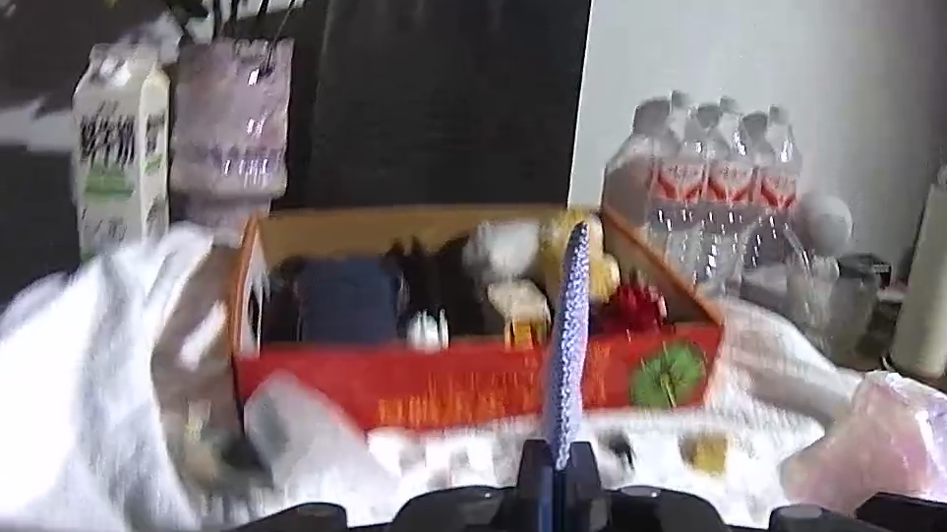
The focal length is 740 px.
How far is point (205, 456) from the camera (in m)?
0.365
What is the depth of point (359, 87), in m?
0.653
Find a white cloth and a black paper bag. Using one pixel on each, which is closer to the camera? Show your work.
White cloth: at (33, 476), depth: about 33.3 cm
Black paper bag: at (448, 86), depth: about 67.3 cm
Compare the depths: 33.3 < 67.3
Closer to the camera: white cloth
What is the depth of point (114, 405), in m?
0.389
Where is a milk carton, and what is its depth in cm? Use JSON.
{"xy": [121, 98], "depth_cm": 54.4}
